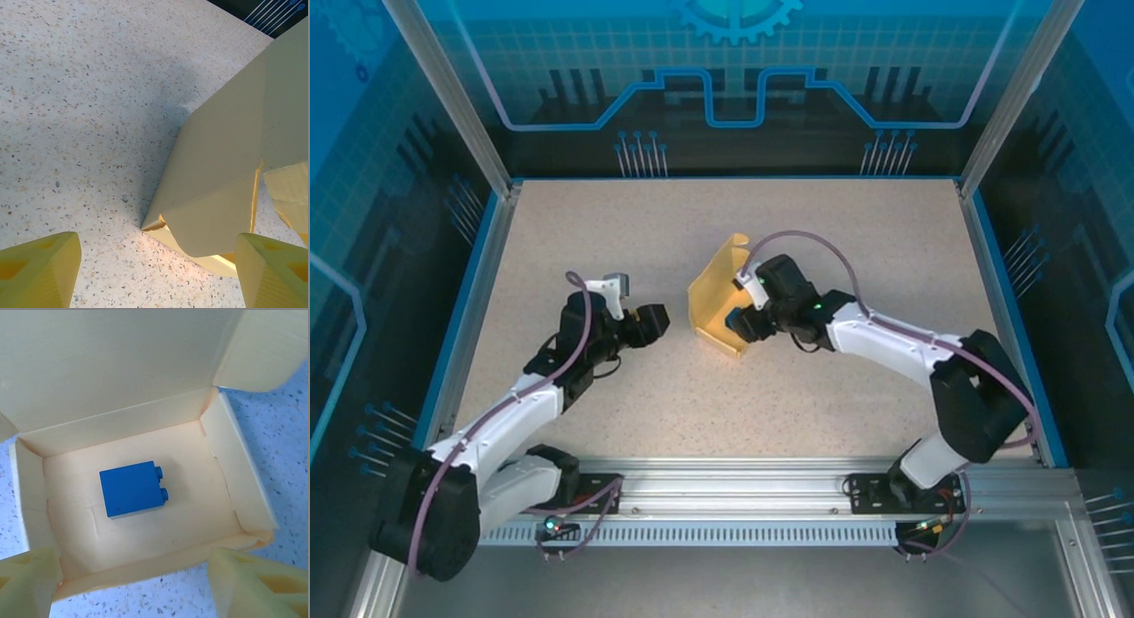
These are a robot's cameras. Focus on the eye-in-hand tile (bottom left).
Query: How far are the gripper fingertips from the blue brick seen at (x=132, y=490)?
Options: 82 mm | 260 mm | 146 mm
Result: 82 mm
